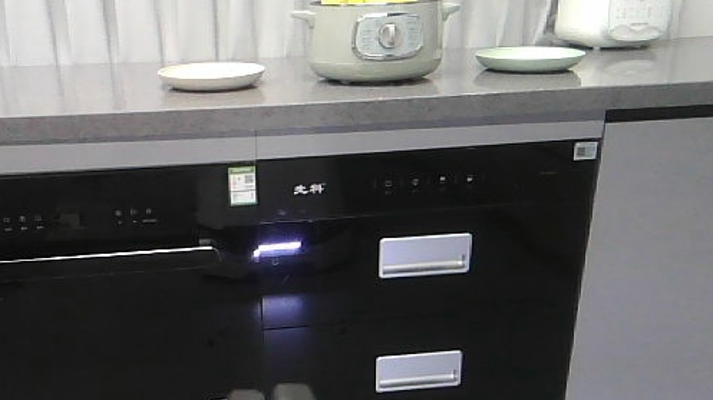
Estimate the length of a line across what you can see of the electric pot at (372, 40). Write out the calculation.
Actual size ~ 23.0 cm
Opposite edges: (310, 43), (442, 37)
Size in the image = sqrt((442 - 310)**2 + (43 - 37)**2) = 132 px
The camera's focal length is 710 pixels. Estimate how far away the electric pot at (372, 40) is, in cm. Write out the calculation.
Depth = focal length * actual size / size in the image = 710 * 23.0 / 132 = 123.7 cm
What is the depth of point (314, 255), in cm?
123.8
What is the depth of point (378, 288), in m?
1.277
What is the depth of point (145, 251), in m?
1.183
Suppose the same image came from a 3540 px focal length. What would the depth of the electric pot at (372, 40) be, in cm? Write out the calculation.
Depth = focal length * actual size / size in the image = 3540 * 23.0 / 132 = 616.8 cm
